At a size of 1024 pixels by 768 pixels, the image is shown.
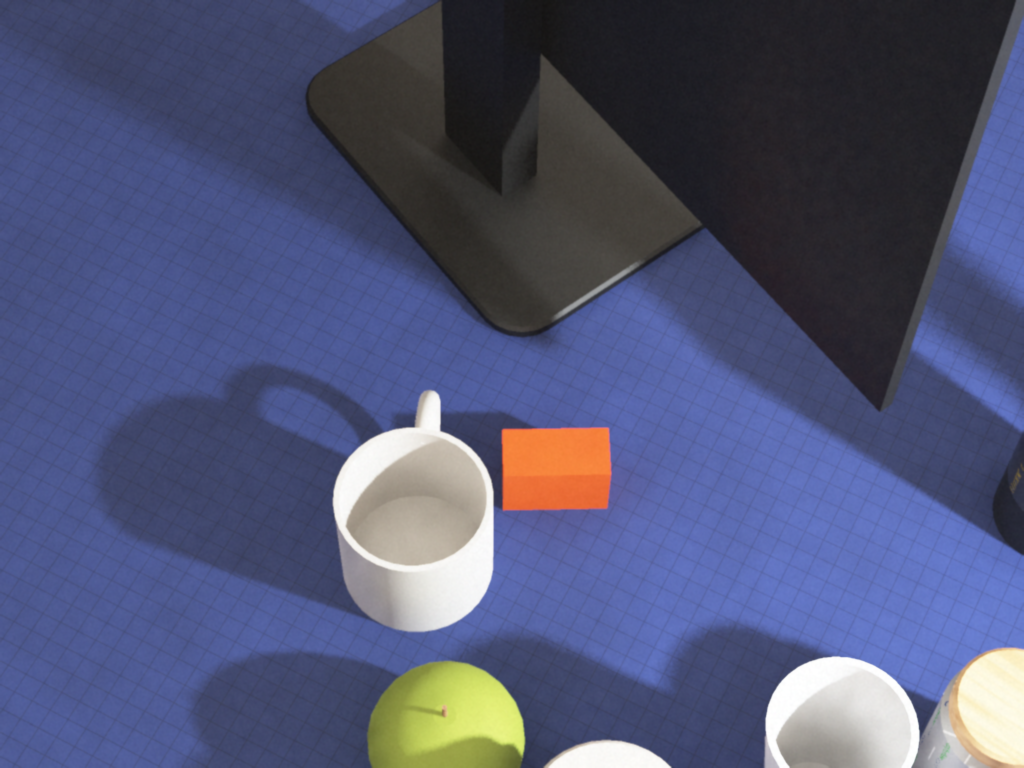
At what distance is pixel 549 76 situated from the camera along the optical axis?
1304mm

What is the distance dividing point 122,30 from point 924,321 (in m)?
0.509

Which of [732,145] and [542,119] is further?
[542,119]

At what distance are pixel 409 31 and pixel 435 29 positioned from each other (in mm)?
16

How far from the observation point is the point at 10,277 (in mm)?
1245

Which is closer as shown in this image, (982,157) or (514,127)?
(514,127)

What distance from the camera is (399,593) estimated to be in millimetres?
1101

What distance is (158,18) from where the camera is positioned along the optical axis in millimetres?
1334

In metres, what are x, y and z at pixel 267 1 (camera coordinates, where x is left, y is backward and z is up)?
(0.149, -1.341, 0.233)

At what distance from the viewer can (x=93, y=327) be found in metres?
1.229

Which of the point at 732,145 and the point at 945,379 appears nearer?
the point at 732,145

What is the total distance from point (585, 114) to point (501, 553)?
28.2 cm

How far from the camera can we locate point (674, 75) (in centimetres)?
105.5

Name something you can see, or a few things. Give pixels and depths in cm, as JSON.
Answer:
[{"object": "mug", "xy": [415, 523], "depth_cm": 116.9}]

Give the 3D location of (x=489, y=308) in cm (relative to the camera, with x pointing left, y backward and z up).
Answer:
(1.3, -122.6, 4.2)

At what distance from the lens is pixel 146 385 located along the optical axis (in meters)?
1.212

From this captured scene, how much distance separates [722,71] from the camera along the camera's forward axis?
1.012 meters

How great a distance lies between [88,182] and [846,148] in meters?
0.506
